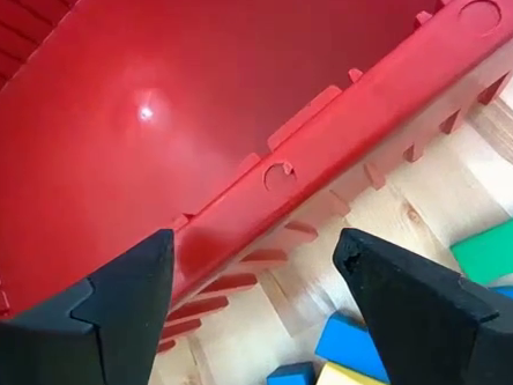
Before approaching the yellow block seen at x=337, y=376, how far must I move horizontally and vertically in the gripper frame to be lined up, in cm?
You'd move 6.4 cm right and 17.3 cm down.
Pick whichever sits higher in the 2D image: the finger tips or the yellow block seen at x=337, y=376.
In the 2D image, the finger tips appear higher than the yellow block seen at x=337, y=376.
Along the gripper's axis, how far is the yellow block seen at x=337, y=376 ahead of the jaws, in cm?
The yellow block seen at x=337, y=376: 11.2 cm.
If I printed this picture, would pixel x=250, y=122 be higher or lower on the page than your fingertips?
Pixel x=250, y=122 is higher in the picture.
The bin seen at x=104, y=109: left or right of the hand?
left
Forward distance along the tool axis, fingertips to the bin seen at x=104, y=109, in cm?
26.7 cm in the pointing direction.
